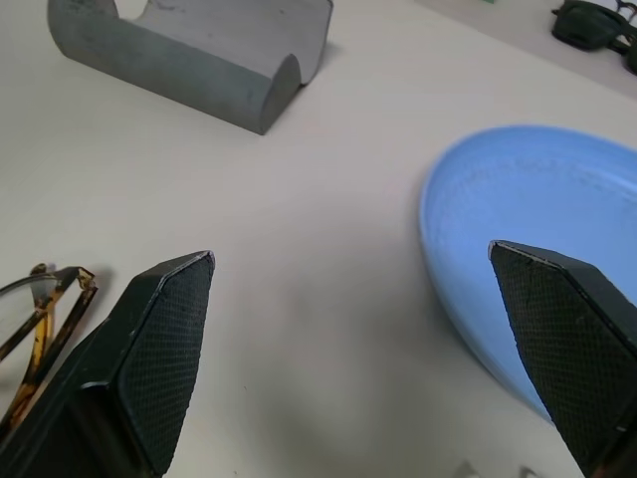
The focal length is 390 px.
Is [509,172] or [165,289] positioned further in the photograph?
[509,172]

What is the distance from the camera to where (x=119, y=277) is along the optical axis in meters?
0.165

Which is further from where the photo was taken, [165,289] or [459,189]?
[459,189]

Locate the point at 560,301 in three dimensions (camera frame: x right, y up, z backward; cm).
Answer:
(4.6, -1.2, -7.3)

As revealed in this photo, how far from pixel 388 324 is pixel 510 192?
0.123 m

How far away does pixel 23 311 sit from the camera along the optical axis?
0.491 ft

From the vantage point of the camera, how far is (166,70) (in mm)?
231

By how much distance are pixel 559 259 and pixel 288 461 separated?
108mm

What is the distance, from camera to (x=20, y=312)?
14.9 cm

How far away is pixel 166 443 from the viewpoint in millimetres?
70

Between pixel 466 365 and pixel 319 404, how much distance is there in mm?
65

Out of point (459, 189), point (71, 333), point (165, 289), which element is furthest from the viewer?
point (459, 189)

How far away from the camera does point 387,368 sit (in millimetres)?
162

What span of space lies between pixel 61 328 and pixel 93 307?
14mm

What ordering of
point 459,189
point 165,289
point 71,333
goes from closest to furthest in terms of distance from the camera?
1. point 165,289
2. point 71,333
3. point 459,189

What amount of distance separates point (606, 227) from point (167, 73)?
27.8cm

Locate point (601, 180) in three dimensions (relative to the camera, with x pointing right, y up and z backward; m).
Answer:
(0.184, 0.036, -0.250)

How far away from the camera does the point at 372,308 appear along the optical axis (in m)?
0.179

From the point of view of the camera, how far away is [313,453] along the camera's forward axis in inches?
5.42

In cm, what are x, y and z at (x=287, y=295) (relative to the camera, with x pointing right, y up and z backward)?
(-1.2, -2.6, -17.7)

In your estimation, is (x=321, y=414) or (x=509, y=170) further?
(x=509, y=170)

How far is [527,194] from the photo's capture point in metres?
0.238

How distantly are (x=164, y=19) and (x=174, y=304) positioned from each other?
1.003 feet
